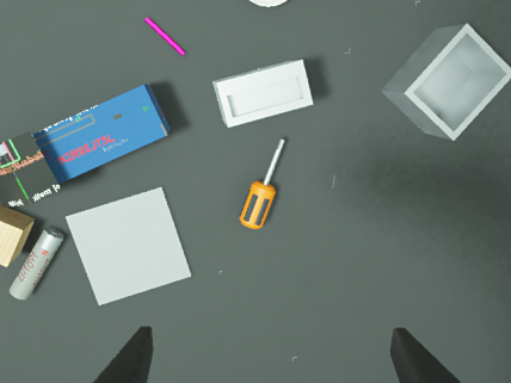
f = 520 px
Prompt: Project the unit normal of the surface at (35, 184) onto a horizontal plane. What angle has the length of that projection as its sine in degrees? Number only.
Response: 35

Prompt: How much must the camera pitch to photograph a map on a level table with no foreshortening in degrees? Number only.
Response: 15

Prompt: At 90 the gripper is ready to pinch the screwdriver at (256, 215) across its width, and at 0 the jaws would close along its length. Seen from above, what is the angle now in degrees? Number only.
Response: 70

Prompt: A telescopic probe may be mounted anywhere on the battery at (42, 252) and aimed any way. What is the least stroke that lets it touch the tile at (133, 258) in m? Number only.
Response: 0.007

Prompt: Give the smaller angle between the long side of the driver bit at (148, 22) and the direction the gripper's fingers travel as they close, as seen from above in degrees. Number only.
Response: 43

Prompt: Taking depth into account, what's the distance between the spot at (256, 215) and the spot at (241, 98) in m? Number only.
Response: 0.110

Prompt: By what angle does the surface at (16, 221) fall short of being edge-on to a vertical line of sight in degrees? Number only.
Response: 1

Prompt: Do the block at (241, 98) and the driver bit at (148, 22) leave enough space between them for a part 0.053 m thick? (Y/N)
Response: N.

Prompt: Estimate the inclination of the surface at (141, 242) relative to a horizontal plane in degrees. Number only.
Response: 0

